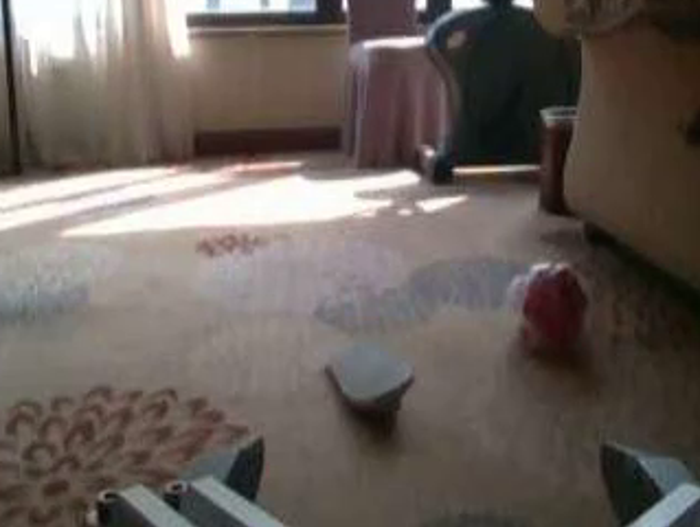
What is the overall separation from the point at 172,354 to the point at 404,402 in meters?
0.502

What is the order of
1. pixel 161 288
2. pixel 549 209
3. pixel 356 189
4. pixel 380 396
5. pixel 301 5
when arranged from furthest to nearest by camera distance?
1. pixel 301 5
2. pixel 356 189
3. pixel 549 209
4. pixel 161 288
5. pixel 380 396

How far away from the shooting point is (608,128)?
1891 millimetres

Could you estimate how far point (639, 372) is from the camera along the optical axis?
1.305 meters

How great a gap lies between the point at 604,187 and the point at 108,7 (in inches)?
99.37

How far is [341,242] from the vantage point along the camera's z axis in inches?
84.35

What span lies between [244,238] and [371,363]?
3.451ft

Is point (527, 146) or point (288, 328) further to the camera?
point (527, 146)

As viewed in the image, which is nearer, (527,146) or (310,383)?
(310,383)

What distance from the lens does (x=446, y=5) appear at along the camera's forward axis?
383.9 centimetres

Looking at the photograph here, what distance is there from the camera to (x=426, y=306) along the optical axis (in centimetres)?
166.1

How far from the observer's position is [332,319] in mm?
1607

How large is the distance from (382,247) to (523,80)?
1234 mm

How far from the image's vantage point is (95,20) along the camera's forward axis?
3.449 metres

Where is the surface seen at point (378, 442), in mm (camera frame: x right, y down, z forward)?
(47, 209, 1127)

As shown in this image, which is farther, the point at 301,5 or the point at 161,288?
the point at 301,5

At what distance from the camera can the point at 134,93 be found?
3.512 metres

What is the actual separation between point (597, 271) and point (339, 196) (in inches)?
45.31

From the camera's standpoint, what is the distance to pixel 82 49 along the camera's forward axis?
3.463 m

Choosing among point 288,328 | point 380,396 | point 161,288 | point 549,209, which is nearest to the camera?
point 380,396

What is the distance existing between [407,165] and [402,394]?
7.122 feet

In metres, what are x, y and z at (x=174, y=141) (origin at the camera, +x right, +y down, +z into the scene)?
(-0.867, -0.458, 3.613)

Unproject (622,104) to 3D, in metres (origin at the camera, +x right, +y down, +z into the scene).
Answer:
(0.716, -0.312, 1.816)
